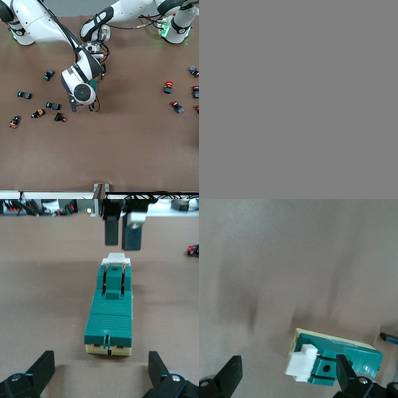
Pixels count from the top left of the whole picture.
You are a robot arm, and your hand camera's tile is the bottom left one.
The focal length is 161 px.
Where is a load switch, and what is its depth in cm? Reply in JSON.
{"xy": [110, 320], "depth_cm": 15.6}
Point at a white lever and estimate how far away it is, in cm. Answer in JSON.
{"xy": [116, 259], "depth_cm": 21.7}
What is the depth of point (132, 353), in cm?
16.0
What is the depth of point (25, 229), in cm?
50.5
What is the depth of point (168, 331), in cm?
18.2
